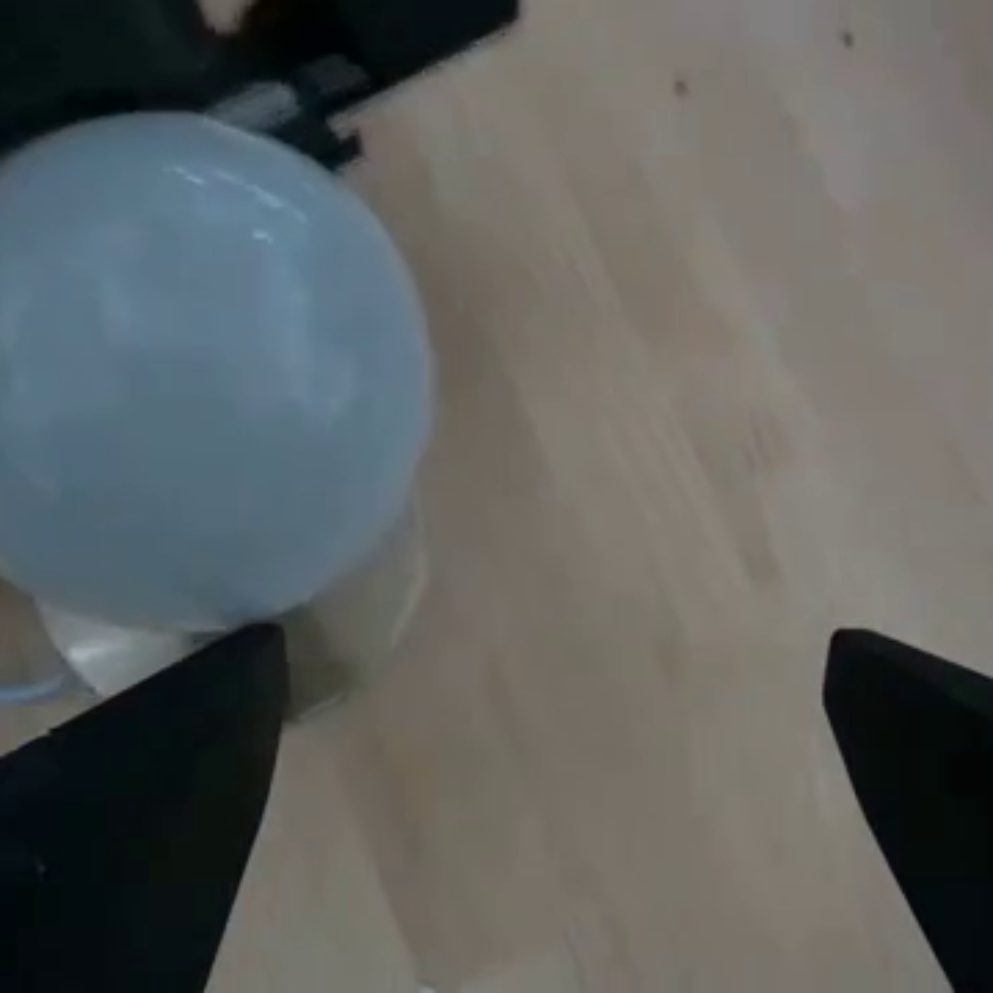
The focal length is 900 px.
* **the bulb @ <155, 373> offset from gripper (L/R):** 4.1 cm to the left.
